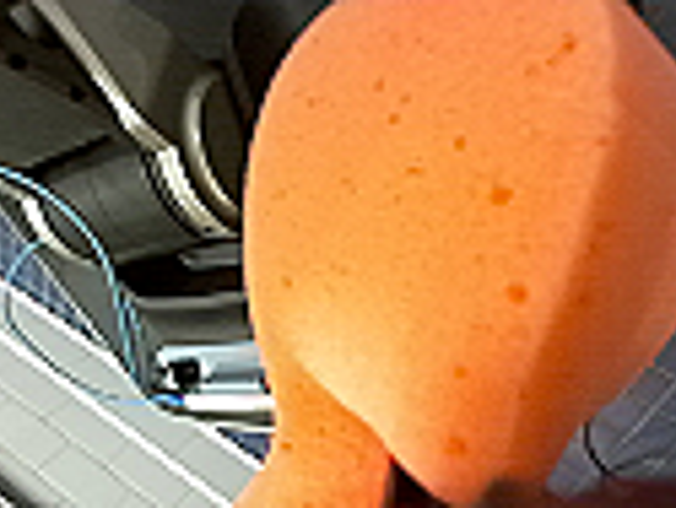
What is the depth value of point x=197, y=445? Tell me briefly.
=> I'd estimate 102.9 cm.
Tell me the distance from the viewpoint to point x=181, y=99. Tell me briefly.
=> Somewhere near 30.2 cm.
Length of the straight line joining point x=13, y=154 and point x=235, y=305? Tell me briefly.
=> I get 19.4 cm.
Quick check: how far is point x=197, y=445 from point x=35, y=159? Tell me briefly.
=> It comes to 86.0 cm.
Is point x=78, y=359 or point x=235, y=305 the nearer one? Tell me briefly.
=> Going with point x=235, y=305.
What's the z-distance of point x=35, y=159 from the camera? Tell me briefly.
=> 32.2 cm from the camera.
what is distance of point x=619, y=418 to the camera
Tell me briefly.
=> 65.0 cm, roughly.
What distance separates point x=13, y=154 from the camera? Tell me briefly.
=> Estimated at 32.0 cm.
